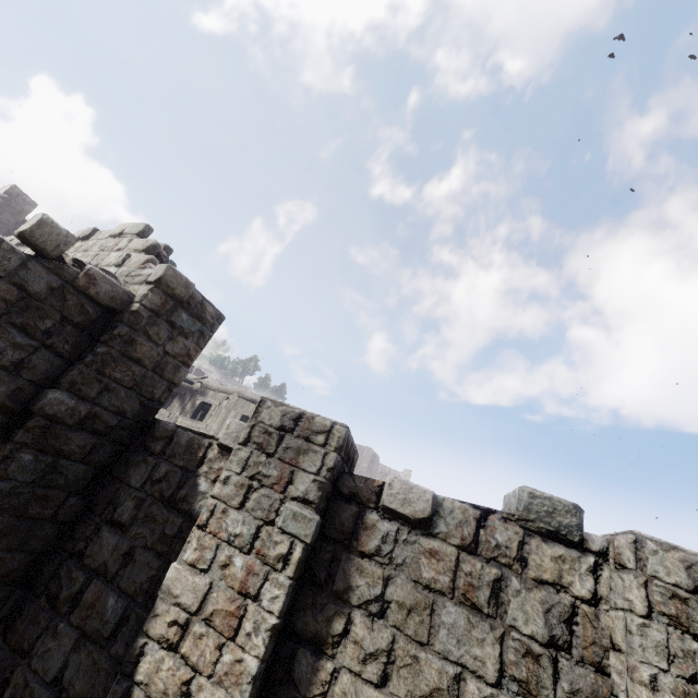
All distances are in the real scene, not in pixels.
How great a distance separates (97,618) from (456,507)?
4.25 meters

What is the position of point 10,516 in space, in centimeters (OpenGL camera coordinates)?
(-390, -193, -402)

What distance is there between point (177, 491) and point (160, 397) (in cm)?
153

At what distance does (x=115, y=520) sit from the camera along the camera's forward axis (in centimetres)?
449

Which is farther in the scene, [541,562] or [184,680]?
[541,562]

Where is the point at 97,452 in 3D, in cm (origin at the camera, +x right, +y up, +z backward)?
(-340, -139, -472)

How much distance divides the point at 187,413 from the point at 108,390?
12.5 meters

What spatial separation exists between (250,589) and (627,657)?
342 cm

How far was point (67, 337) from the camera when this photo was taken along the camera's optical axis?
4531 millimetres

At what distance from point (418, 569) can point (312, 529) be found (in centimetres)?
122

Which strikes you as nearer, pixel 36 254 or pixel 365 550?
pixel 365 550

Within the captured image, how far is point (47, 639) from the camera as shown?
12.8 ft

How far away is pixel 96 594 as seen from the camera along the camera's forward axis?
4066 mm

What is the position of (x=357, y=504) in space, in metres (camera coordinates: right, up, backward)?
(0.10, -1.86, -4.18)

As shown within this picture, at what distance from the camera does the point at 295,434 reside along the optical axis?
432 centimetres

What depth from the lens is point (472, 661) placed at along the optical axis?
331 centimetres

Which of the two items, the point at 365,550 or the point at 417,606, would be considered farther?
the point at 365,550

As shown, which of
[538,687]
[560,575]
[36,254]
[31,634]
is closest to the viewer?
[538,687]

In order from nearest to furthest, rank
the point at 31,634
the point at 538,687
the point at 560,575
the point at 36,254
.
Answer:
the point at 538,687 < the point at 560,575 < the point at 31,634 < the point at 36,254

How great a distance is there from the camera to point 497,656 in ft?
10.9

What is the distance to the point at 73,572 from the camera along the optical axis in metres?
4.23

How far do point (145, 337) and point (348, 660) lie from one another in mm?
4681

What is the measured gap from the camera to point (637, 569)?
3189 mm
